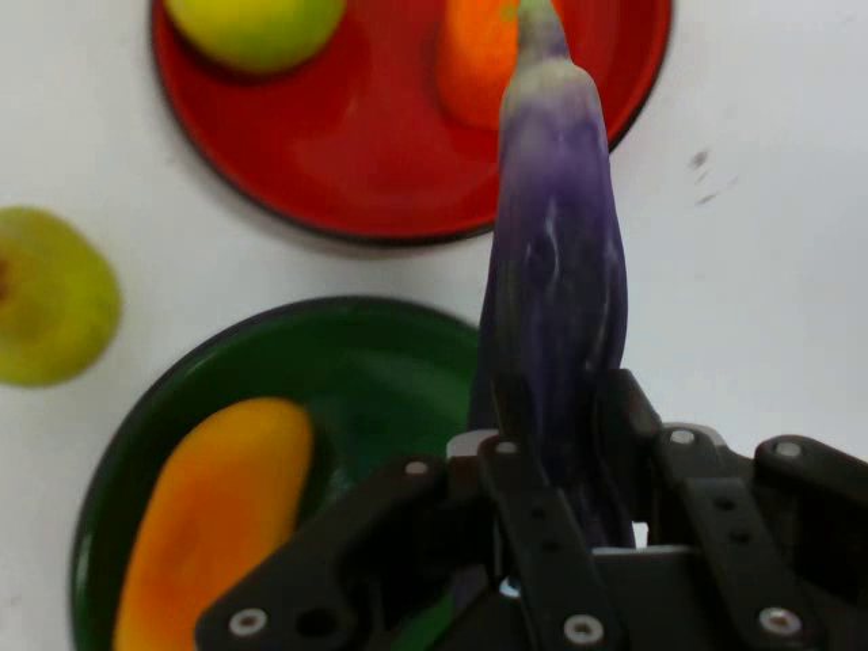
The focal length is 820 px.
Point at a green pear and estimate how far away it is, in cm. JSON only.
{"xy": [49, 300], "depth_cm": 32.4}
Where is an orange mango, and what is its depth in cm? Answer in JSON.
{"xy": [219, 528], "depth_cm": 31.6}
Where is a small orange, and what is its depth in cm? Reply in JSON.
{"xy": [475, 54], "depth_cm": 34.7}
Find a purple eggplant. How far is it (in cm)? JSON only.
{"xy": [558, 285], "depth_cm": 18.6}
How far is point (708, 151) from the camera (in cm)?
38.9
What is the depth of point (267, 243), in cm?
38.9
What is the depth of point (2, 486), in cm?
37.1
